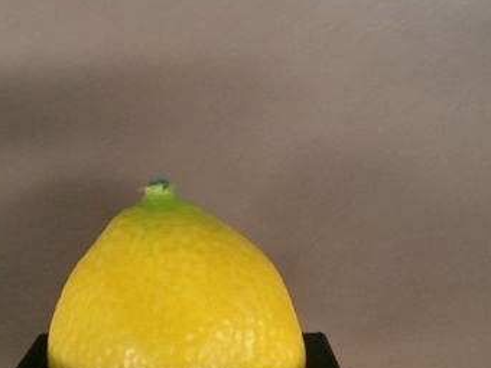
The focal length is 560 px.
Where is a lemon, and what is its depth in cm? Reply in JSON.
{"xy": [176, 355], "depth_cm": 11.3}
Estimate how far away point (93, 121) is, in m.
0.218
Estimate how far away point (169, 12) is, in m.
0.208
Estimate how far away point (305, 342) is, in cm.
14.4
